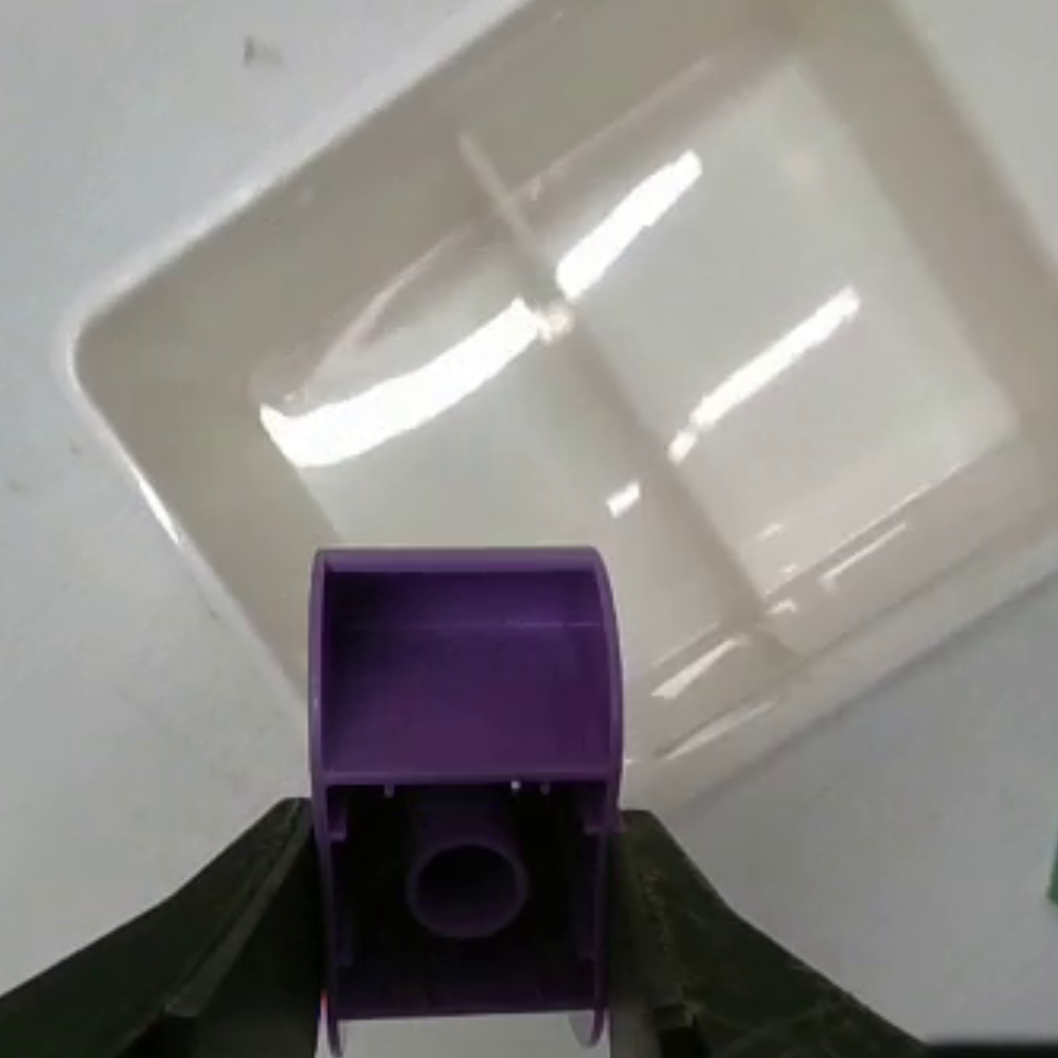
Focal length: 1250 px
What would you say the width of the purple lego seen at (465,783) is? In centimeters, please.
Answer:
3.3 cm wide.
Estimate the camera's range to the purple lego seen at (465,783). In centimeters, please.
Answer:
Depth: 13.3 cm.
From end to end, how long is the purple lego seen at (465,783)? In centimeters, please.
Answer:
My estimate is 5.3 cm.
